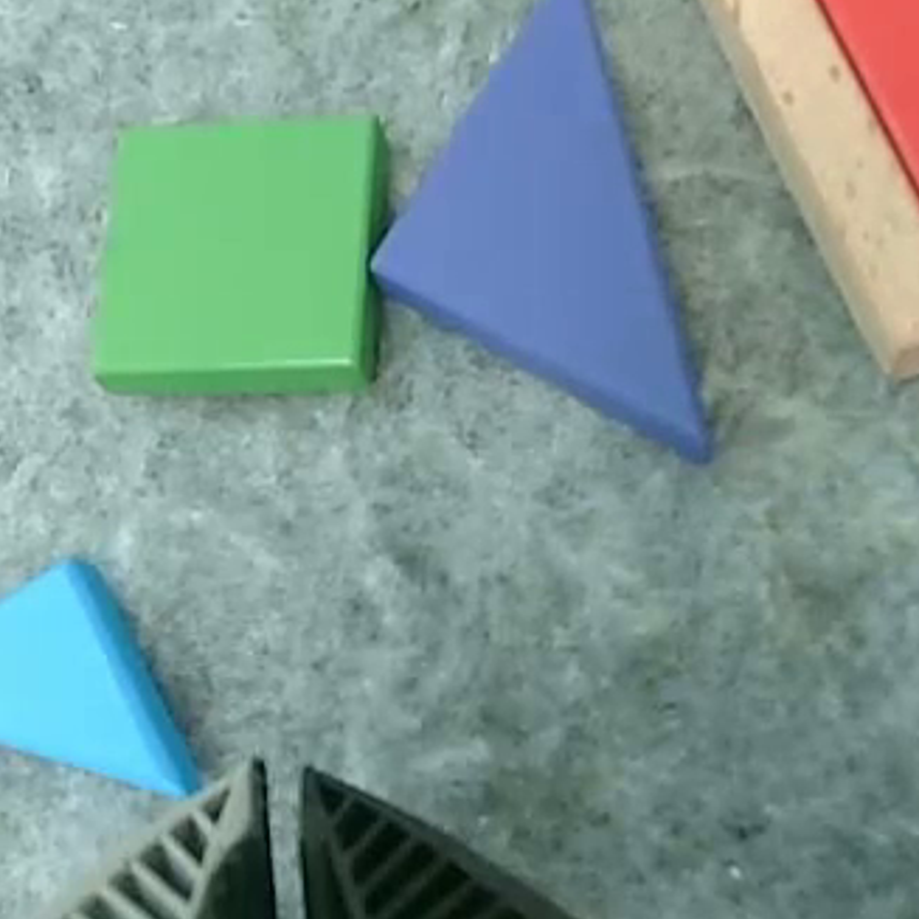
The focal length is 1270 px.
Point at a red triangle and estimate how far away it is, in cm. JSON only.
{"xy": [917, 35], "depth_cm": 15.9}
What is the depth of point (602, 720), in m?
0.159
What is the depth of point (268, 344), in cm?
16.9
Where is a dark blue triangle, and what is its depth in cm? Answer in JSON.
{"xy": [552, 217], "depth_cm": 16.6}
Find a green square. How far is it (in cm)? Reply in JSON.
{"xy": [240, 251], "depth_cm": 17.4}
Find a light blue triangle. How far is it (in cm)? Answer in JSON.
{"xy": [32, 681], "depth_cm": 16.8}
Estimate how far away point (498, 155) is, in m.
0.170
